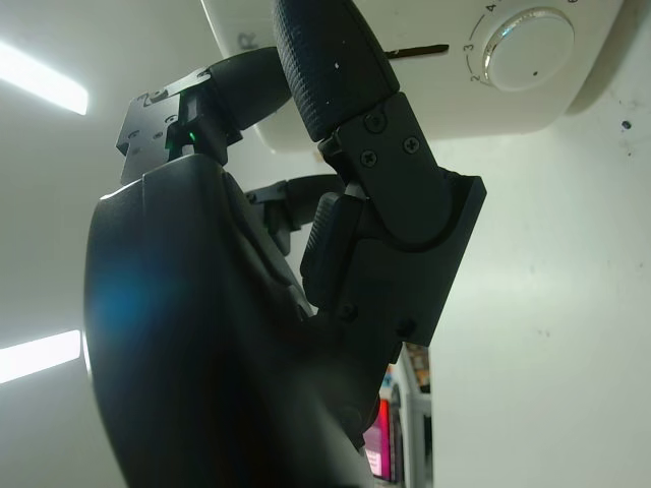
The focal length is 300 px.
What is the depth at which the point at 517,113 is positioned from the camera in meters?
0.146

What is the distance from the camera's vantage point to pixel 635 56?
11.4cm

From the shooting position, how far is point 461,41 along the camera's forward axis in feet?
0.396

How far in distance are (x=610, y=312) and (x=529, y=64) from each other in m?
0.117

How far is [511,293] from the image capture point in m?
0.240

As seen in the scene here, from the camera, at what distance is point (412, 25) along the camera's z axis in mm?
119

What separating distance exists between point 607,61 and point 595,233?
78 millimetres

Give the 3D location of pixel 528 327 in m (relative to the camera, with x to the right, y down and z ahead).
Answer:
(0.150, 0.065, 0.214)

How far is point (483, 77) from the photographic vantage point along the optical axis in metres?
0.131

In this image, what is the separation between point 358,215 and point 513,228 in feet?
0.692

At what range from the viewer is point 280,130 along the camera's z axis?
0.165 meters

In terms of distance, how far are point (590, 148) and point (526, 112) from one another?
3.7 centimetres

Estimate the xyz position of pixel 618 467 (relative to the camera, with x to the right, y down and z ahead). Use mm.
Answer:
(137, 105, 128)

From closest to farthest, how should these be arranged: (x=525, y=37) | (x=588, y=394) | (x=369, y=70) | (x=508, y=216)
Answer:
(x=369, y=70) → (x=525, y=37) → (x=588, y=394) → (x=508, y=216)

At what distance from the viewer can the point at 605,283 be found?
0.457 ft

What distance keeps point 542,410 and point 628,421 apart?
0.083 metres

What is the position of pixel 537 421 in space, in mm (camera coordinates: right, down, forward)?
(152, 128, 205)

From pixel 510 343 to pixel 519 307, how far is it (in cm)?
3.7

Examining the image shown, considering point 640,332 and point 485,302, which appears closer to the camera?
point 640,332

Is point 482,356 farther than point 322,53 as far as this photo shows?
Yes

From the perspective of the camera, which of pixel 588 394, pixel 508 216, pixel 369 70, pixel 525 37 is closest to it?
pixel 369 70

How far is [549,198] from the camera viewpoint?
18.2cm

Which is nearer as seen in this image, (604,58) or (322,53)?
(322,53)
